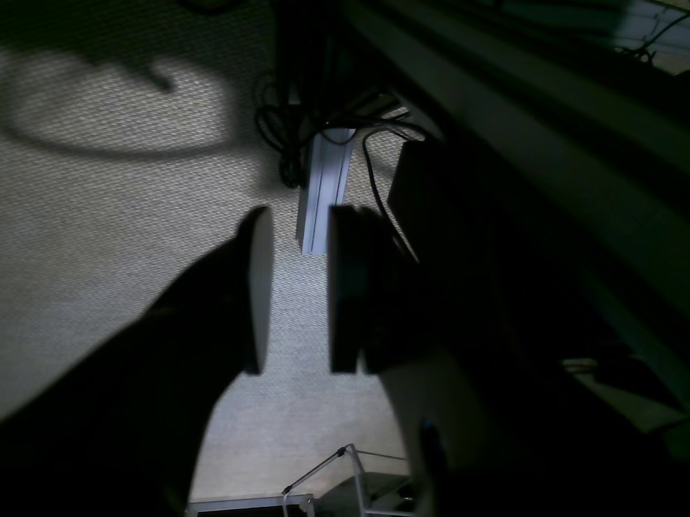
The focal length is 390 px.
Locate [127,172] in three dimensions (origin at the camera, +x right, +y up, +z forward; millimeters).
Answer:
(-274, 108, 470)

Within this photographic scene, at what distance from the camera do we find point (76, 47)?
1.252 ft

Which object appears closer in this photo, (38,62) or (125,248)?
(38,62)

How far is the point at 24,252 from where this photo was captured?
0.511 meters

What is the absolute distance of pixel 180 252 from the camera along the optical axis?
55.6 centimetres

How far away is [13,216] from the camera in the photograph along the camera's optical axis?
1.564ft

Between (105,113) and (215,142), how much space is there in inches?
4.93

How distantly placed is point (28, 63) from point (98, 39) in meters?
0.081

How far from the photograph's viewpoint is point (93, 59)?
39.0 cm

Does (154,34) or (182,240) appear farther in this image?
(182,240)

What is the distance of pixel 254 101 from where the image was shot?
44.8 centimetres

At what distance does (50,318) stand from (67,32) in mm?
442

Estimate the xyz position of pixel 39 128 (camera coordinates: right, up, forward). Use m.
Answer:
(-0.353, 0.151, 0.419)

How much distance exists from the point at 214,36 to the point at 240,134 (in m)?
0.107

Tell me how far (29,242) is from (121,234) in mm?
126

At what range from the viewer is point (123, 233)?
0.521 meters

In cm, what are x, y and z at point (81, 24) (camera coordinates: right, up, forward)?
(-26.6, 23.7, 37.1)

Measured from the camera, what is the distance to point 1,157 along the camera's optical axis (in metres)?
0.430

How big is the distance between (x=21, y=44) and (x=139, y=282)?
33.3cm

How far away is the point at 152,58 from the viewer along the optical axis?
0.401 meters
